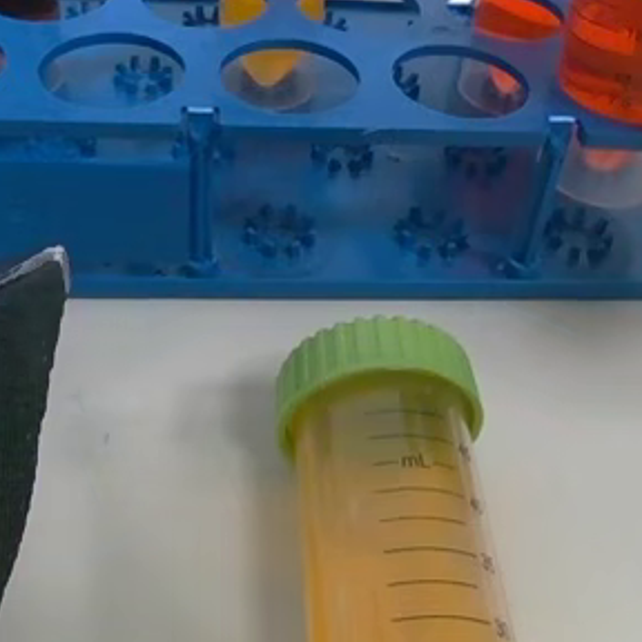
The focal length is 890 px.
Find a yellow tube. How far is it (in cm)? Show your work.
Position in the image: (417, 553)
Edges: (302, 541), (484, 521)
Apparent size = √((484 − 302)² + (541 − 521)²) = 183 px
Real size ≈ 2.7 cm
Distance from the camera = focal length × real size / apparent size = 890 × 2.7 / 183 = 13.1 cm
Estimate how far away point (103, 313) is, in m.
0.18
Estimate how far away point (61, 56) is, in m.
0.19
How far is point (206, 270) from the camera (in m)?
0.19
